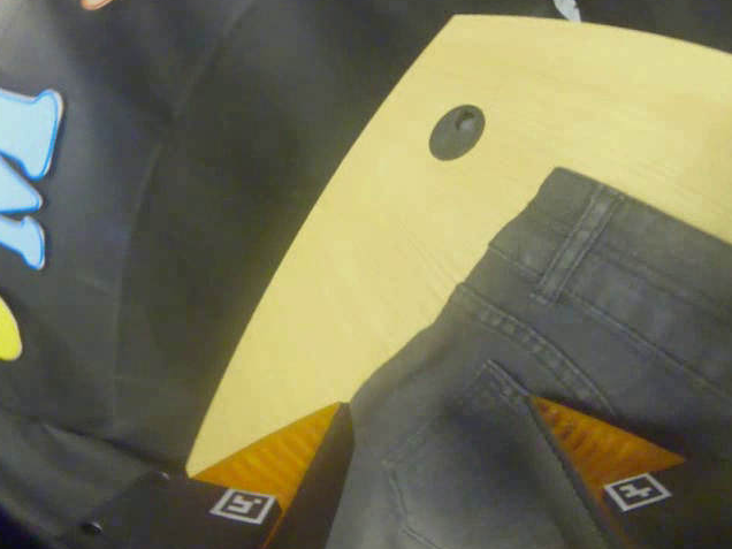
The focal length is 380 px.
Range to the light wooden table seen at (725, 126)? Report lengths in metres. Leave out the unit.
0.108
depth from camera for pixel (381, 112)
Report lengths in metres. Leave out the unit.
0.395
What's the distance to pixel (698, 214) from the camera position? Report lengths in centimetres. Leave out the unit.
12.1
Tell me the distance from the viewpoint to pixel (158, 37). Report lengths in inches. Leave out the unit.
12.9
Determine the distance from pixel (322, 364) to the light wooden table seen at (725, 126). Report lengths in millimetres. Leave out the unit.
370
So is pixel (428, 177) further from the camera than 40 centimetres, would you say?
nope
